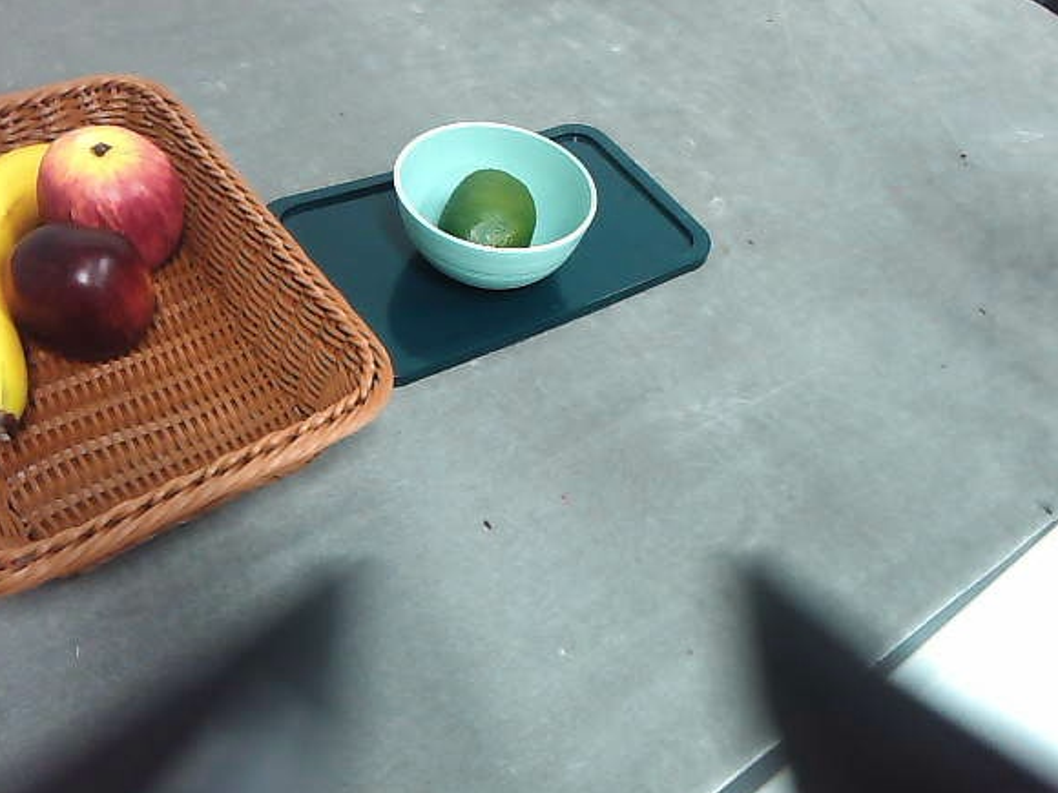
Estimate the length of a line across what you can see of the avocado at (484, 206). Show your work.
Physical span ~ 5.5 cm
Edge pixels: (450, 195), (535, 223)
Span in pixels = sqrt((535 - 450)**2 + (223 - 195)**2) = 89 px
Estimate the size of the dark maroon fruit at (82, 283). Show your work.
Physical span ~ 6.4 cm
Edge pixels: (82, 226), (82, 358)
Span in pixels = 358 - 226 = 132 px
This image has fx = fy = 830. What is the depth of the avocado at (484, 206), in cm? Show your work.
Distance = focal length * physical span / span in pixels = 830 * 5.5 / 89 = 51.3 cm
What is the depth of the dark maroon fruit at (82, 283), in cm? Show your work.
Distance = focal length * physical span / span in pixels = 830 * 6.4 / 132 = 40.2 cm
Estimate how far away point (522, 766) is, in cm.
34.2
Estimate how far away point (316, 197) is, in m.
0.533
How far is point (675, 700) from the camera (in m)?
0.369
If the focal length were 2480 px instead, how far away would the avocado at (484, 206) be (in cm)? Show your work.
Distance = focal length * physical span / span in pixels = 2480 * 5.5 / 89 = 153.3 cm
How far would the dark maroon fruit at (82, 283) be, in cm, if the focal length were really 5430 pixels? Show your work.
Distance = focal length * physical span / span in pixels = 5430 * 6.4 / 132 = 263.3 cm
